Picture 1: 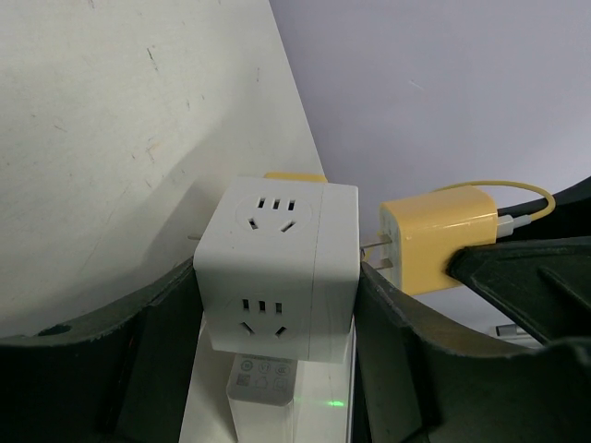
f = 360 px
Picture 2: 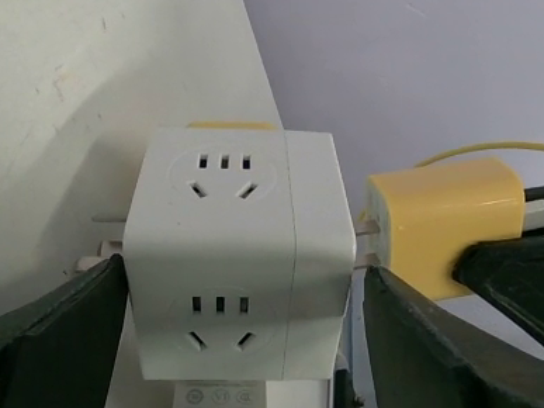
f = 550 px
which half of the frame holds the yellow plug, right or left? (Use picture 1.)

right

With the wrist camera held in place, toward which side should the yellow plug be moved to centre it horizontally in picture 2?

left

